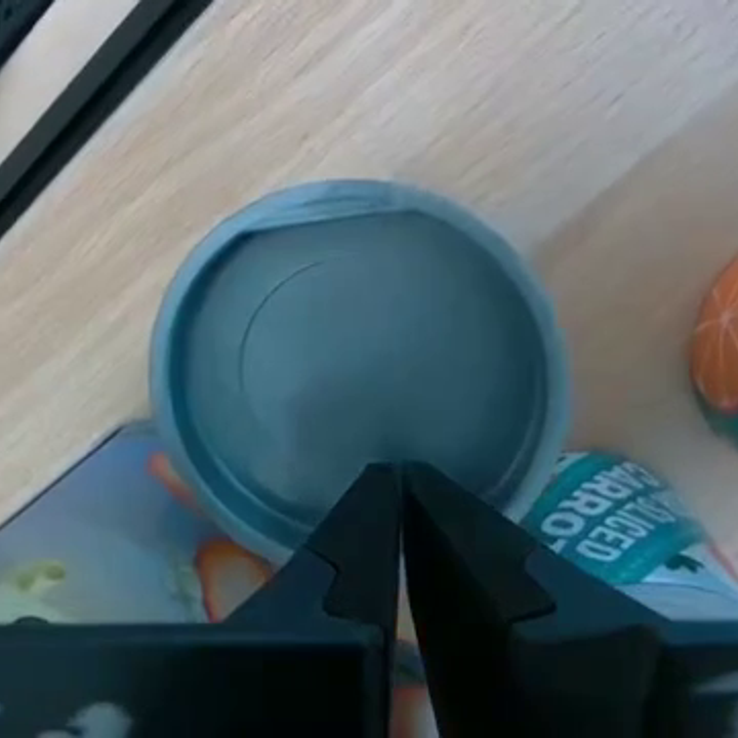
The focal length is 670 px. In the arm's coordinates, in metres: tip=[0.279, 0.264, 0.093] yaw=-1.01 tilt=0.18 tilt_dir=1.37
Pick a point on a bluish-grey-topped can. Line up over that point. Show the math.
Bluish-grey-topped can: at (357, 347)
Where the gripper would land: (406, 405)
Gap right in the picture ~ -0.007 m
Gap up in the picture ~ 0.023 m
Picture right, in the arm's axes = (cos(yaw), sin(yaw)) = (cos(-1.01), sin(-1.01)) = (0.532, -0.847)
Picture up, in the arm's axes = (-sin(yaw), cos(yaw)) = (0.847, 0.532)
Move = gap right * picture right + gap up * picture up = -0.007 * (0.532, -0.847) + 0.023 * (0.847, 0.532) = (0.016, 0.018) m
Goal = tip + move = (0.279, 0.264) + (0.016, 0.018) = (0.295, 0.282) m
Length of the move = sqrt(0.016**2 + 0.018**2) = 0.024 m
Already lined up (within 0.02 m)? 0.024 >= 0.02, so no
